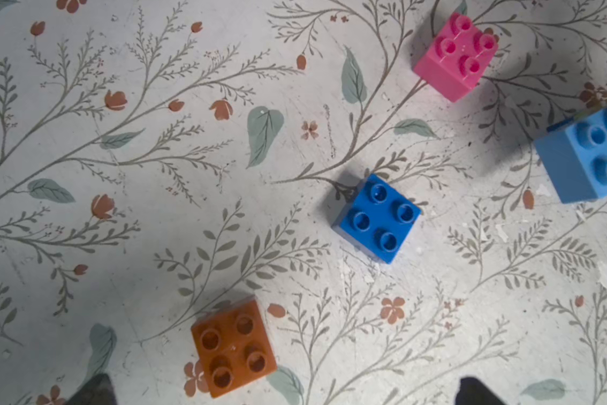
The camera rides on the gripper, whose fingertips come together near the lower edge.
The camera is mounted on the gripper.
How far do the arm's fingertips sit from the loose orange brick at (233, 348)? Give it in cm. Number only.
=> 7.6
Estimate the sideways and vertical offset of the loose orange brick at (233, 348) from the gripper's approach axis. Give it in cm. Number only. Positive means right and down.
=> [-2.9, 4.5]
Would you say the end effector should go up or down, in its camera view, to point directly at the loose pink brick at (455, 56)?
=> up
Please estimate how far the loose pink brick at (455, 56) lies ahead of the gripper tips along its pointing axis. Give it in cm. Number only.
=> 14.4
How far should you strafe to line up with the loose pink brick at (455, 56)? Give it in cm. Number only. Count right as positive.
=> 8.7
